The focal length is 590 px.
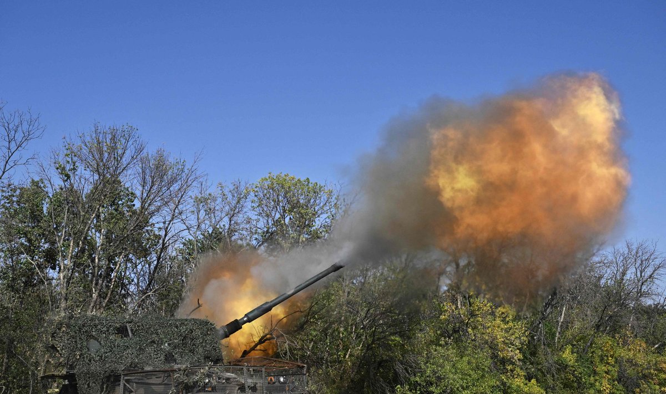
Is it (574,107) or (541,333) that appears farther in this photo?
(541,333)

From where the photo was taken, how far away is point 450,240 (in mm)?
21562

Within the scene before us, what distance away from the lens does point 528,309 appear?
3147 centimetres

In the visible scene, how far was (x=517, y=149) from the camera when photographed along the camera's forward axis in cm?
1962

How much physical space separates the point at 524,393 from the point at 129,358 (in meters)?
20.5

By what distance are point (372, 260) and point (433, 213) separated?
313 centimetres

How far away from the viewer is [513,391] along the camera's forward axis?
29.7 metres

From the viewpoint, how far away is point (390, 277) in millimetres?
28219

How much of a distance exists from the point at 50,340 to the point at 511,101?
54.2ft

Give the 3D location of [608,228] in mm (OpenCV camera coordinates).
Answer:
(8842, 999, 19016)

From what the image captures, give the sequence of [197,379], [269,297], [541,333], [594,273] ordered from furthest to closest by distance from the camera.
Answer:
[594,273] → [541,333] → [269,297] → [197,379]

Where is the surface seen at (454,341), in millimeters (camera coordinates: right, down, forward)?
(6334, 7503, 30750)

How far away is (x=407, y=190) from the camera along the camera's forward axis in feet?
68.4

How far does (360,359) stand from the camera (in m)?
29.2

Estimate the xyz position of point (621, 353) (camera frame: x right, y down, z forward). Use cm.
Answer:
(1804, 977, 3694)

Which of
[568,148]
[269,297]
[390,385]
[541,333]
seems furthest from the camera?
[541,333]

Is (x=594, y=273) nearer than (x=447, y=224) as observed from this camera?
No

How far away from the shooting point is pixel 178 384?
14.9m

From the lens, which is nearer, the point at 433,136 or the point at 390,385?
the point at 433,136

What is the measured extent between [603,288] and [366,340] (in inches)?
1072

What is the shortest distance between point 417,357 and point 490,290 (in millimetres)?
4584

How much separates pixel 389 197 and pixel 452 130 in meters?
3.21

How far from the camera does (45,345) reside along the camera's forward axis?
18.9 metres
